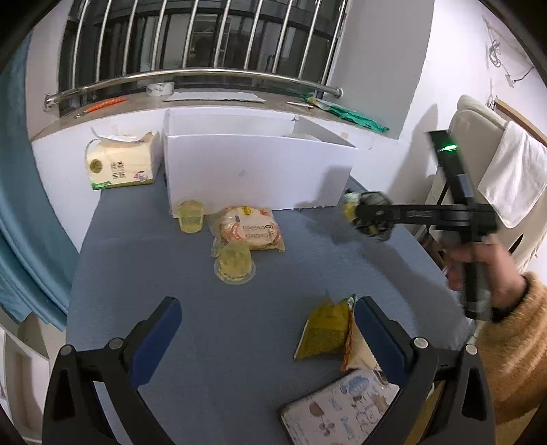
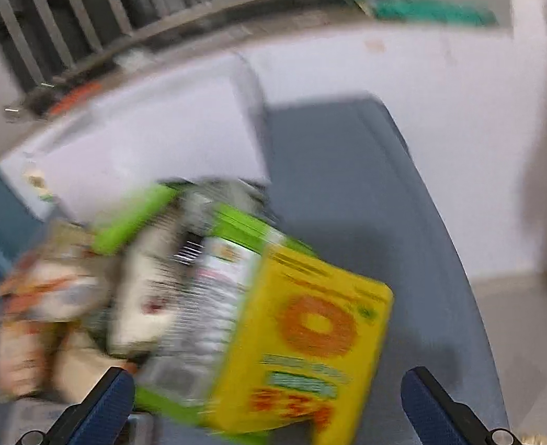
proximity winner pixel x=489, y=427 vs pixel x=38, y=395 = Pixel x=489, y=427.
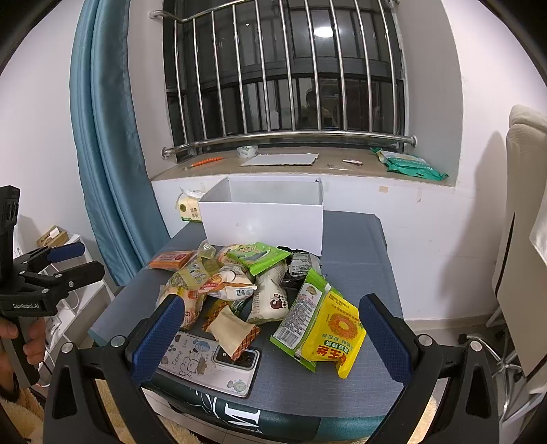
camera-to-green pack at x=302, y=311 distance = 10.8in.
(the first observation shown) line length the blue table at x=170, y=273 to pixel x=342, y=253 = 8.8in.
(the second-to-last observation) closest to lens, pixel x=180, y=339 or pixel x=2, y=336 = Pixel x=180, y=339.
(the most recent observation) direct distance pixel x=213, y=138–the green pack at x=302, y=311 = 42.4in.
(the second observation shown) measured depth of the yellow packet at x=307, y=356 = 6.3in.
